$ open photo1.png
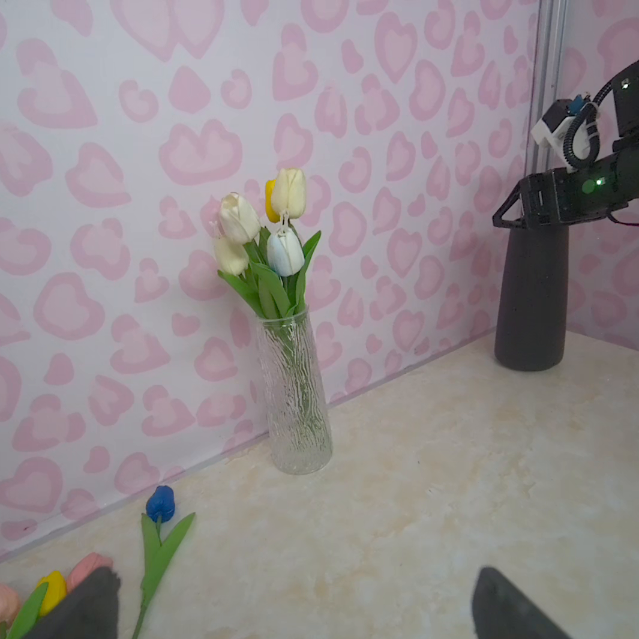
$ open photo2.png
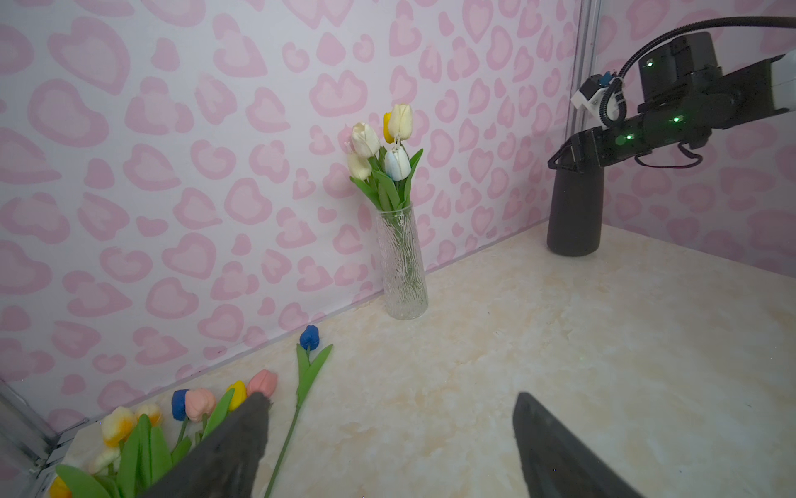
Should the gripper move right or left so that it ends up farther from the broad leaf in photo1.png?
right
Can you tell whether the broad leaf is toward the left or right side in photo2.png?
left
